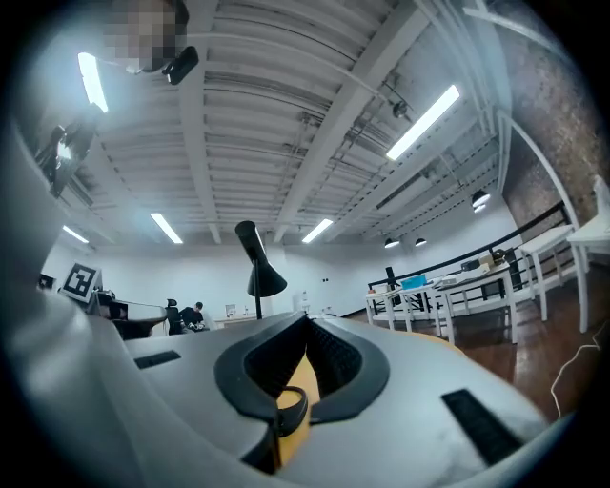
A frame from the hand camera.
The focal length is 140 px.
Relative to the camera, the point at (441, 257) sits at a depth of 3.88 m.
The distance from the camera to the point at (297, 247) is 4.50 m.
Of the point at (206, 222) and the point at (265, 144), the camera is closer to the point at (265, 144).
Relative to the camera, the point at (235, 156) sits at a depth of 1.72 m.
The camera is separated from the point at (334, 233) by 4.45 m.
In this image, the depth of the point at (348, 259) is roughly 5.12 m.
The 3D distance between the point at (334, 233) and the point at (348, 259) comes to 1.30 m.
